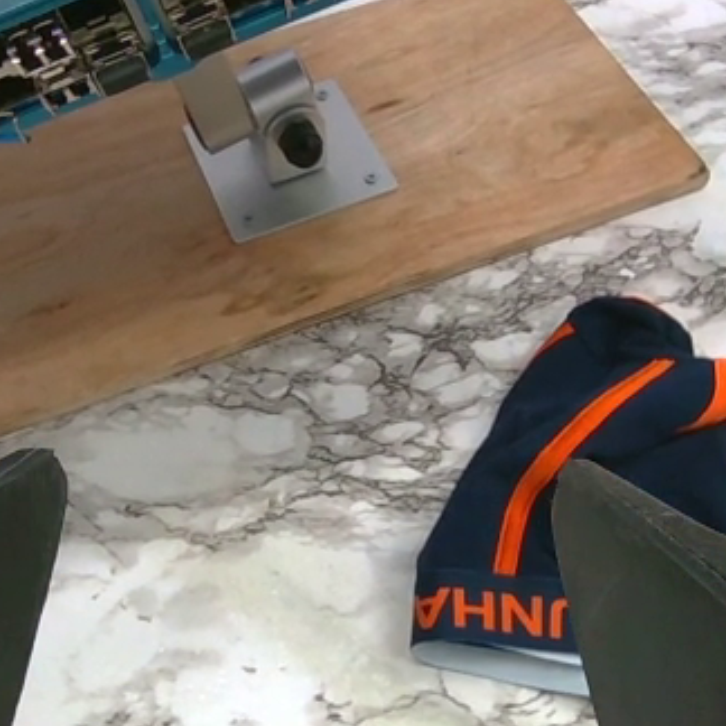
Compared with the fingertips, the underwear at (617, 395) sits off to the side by 13.1 centimetres to the right.
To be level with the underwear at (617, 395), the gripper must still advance 15.1 centimetres.
